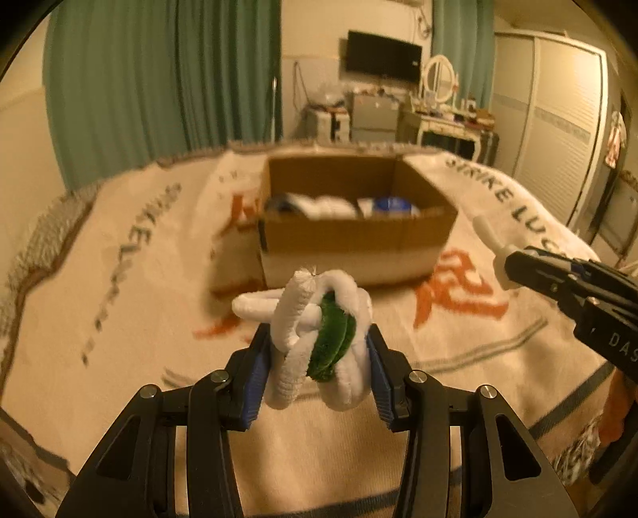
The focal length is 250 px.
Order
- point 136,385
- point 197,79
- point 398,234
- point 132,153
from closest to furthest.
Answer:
point 136,385
point 398,234
point 132,153
point 197,79

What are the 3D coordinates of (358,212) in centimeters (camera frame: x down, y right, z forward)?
(-7.9, 6.0, 33.9)

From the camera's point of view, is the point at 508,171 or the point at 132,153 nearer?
the point at 132,153

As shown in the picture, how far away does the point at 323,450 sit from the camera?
0.16 meters

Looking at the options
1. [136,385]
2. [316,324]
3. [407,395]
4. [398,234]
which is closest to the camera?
[407,395]

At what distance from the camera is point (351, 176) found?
1.227 ft

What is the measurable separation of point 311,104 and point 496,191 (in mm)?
1888

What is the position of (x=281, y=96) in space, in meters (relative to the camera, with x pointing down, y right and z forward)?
(-1.484, -0.304, 1.745)

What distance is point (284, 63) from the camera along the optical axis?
154.0cm

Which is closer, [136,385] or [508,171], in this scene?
[136,385]

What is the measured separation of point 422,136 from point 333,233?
2084 mm

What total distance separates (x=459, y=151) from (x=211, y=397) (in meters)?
2.78

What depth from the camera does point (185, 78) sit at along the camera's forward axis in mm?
1400

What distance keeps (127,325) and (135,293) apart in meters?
0.05

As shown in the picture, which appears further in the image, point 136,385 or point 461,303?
point 461,303

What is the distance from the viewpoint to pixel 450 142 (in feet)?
6.55

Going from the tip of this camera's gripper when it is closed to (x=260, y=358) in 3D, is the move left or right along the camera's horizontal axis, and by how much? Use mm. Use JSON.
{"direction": "left", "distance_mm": 21}

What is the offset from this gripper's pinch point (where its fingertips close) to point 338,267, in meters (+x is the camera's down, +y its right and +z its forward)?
(-0.035, 0.022, 0.119)

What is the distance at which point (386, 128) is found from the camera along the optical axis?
1729mm

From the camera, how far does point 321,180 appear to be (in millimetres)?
370

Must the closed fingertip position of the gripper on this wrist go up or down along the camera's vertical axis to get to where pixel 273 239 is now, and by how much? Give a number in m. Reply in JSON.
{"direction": "up", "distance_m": 0.060}

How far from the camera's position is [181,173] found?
52.8 centimetres

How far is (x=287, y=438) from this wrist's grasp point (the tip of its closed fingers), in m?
0.11

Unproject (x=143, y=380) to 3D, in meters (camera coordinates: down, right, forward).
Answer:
(0.100, -0.153, 0.160)

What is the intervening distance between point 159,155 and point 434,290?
6.036 ft

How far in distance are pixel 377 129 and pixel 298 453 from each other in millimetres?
2072

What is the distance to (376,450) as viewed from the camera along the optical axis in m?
0.16
